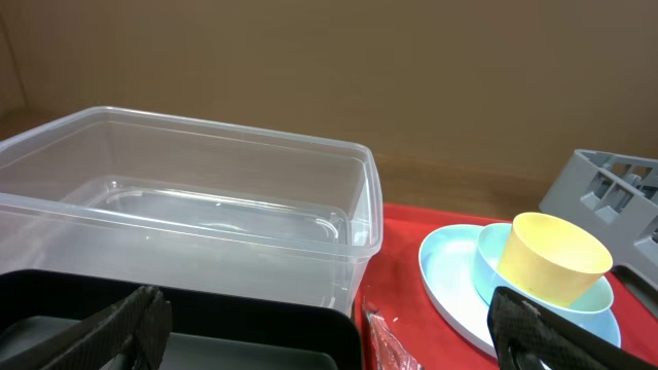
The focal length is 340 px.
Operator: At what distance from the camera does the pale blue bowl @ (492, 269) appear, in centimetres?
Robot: 30.1 centimetres
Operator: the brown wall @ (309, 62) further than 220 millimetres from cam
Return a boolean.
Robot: True
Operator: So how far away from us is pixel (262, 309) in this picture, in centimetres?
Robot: 25.1 centimetres
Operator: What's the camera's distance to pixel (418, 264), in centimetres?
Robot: 36.9 centimetres
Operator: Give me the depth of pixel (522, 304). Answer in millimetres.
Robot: 79 millimetres
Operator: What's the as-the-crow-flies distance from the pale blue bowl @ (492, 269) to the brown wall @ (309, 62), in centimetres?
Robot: 42.2 centimetres
